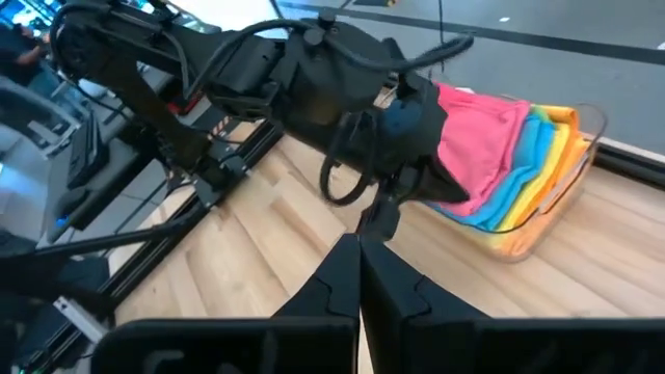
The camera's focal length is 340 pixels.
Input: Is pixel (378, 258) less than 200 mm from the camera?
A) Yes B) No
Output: A) Yes
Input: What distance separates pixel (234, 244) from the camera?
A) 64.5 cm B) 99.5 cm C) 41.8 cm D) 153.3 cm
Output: A) 64.5 cm
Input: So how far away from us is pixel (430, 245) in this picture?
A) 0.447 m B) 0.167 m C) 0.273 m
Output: A) 0.447 m
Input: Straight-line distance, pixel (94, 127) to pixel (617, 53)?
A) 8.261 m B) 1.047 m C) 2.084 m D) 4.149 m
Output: C) 2.084 m
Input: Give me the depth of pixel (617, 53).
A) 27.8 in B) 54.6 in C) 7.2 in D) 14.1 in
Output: B) 54.6 in
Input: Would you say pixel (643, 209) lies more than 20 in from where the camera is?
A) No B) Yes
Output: A) No
